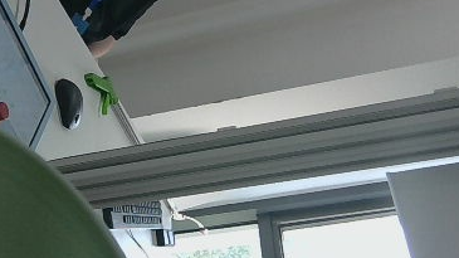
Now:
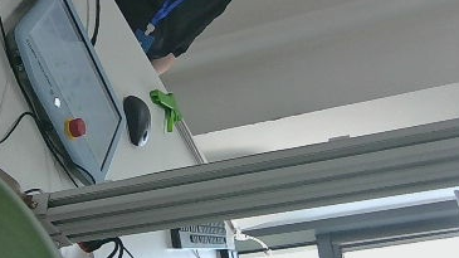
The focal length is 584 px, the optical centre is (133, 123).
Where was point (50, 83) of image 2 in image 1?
out of view
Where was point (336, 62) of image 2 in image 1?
[276, 47]
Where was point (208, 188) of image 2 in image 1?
[105, 172]
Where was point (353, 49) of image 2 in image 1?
[293, 35]
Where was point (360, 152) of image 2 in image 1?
[244, 140]
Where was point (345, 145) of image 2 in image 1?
[230, 133]
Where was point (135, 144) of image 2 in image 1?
[66, 127]
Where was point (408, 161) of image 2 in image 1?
[285, 149]
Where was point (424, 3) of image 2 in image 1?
out of view
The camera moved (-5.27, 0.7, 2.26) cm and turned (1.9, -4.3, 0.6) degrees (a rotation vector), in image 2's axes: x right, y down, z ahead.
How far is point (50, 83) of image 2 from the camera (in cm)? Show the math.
Same point in image 1: out of view, so can't triangulate
Depth by eye ~ 87.3 cm
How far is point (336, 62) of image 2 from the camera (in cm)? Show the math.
Same point in image 1: (276, 47)
Lens distortion: small
Corrected for the turn = (276, 47) rotated by (-1.9, 4.3, -0.6) degrees = (322, 63)
Shift in x = 322 - 336 = -14 px
Pixels from centre = 322 - 133 = 189 px
Depth = (focal length * move right - pixels from centre * move ahead) / shift = (584 * (-5.27) - 189 * 2.26) / (-14) = (-3077.68 - 427.14) / (-14) = -3504.82 / (-14) = 250.3 cm
